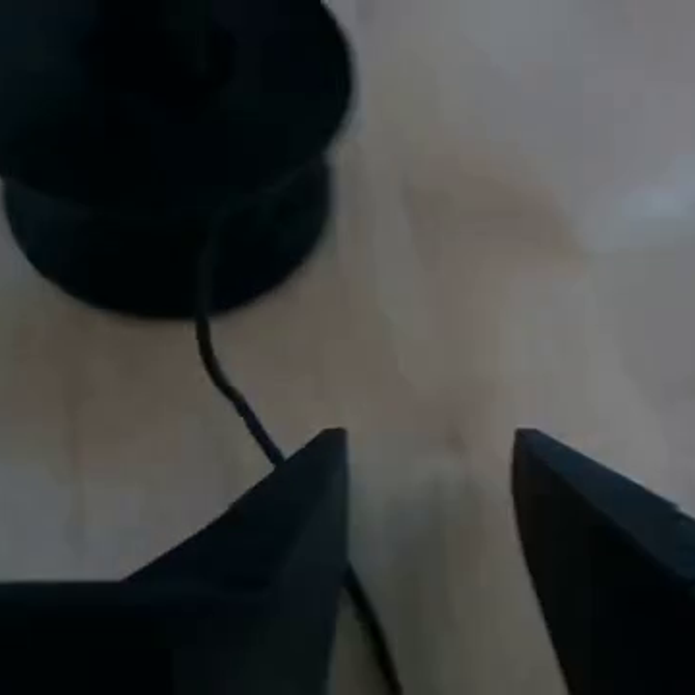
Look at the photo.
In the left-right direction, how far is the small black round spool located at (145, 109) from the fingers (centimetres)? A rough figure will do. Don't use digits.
five centimetres to the left
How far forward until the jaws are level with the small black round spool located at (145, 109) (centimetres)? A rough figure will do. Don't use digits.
two centimetres
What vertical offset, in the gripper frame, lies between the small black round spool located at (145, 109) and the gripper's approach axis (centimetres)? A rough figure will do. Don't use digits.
six centimetres up
